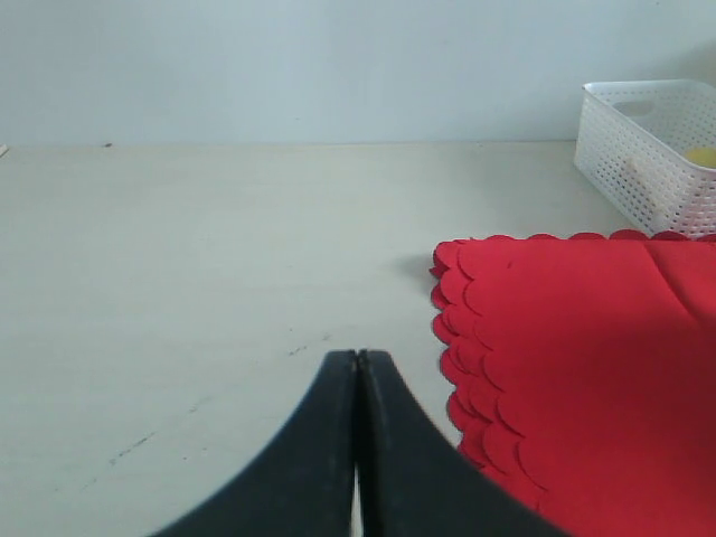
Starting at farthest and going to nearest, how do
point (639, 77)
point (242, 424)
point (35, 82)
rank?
point (639, 77), point (35, 82), point (242, 424)

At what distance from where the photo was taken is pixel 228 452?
0.33 m

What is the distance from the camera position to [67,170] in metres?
0.62

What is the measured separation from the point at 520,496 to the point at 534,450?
31mm

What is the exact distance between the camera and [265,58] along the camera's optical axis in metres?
0.62

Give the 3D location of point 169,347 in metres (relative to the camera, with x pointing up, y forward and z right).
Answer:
(-0.074, 0.395, -0.133)

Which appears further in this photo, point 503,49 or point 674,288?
point 503,49

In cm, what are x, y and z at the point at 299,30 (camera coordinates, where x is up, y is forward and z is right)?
(23.3, 60.6, -6.2)

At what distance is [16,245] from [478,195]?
0.44m

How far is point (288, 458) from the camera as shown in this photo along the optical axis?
7.5 cm

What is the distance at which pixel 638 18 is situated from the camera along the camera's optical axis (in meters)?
0.62

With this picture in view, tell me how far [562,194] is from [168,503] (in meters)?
0.47

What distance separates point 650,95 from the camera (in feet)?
2.06

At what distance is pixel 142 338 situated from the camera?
402 millimetres

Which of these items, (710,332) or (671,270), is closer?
(710,332)

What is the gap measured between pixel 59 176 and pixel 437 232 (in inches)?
16.24

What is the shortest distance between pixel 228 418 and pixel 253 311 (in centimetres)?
10.0

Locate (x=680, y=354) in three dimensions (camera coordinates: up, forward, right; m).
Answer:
(-0.075, 0.379, 0.221)

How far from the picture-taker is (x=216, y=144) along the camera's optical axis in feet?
2.22

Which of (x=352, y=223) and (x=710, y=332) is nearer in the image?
(x=710, y=332)

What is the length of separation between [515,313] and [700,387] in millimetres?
123

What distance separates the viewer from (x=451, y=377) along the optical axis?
370 millimetres

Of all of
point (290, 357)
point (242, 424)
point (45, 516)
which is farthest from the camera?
point (290, 357)
